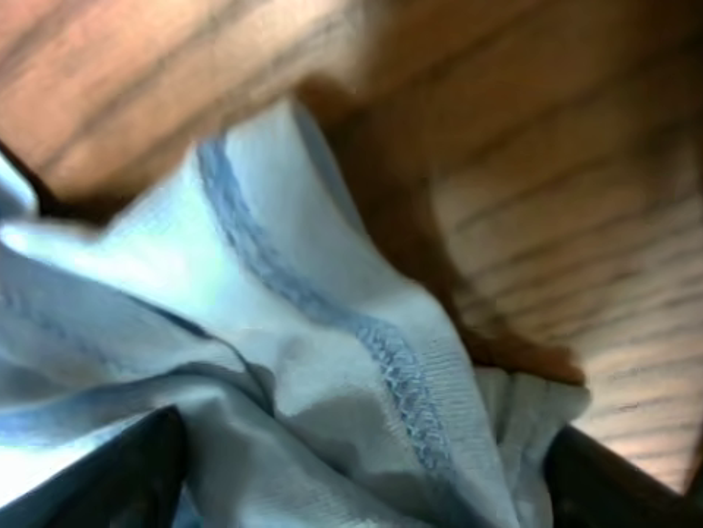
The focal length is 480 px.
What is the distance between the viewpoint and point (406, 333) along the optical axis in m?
0.07

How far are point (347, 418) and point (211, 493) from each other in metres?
0.03

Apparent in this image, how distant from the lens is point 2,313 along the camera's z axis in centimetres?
7.3

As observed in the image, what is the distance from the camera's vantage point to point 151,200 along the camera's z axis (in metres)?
0.06

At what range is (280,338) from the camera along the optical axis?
7.4cm

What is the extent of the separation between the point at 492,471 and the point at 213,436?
48 millimetres

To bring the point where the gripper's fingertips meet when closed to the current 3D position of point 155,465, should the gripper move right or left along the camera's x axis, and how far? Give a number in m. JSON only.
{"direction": "left", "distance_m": 0.033}

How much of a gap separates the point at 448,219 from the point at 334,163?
19 millimetres

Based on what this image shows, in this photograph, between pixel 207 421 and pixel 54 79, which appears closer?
pixel 54 79

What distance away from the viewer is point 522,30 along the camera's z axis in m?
0.05

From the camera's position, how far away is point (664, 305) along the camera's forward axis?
0.243ft

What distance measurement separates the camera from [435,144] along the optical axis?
6.3 centimetres

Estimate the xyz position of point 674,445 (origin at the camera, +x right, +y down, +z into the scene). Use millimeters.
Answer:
(65, 36, 94)

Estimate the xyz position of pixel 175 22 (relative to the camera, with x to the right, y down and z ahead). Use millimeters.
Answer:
(-21, -29, 57)

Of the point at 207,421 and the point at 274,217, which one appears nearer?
the point at 274,217

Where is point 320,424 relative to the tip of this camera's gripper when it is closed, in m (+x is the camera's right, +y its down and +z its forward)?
(-0.005, -0.007, -0.014)

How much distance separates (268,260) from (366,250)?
0.01 m

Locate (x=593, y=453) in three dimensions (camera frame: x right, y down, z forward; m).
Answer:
(0.037, 0.029, 0.072)

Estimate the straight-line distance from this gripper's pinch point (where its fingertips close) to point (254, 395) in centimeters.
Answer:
2.3

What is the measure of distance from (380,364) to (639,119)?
4.7cm

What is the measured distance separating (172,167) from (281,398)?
4.1cm

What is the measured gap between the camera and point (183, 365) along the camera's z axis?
8.2 centimetres

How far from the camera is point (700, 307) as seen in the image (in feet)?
0.24
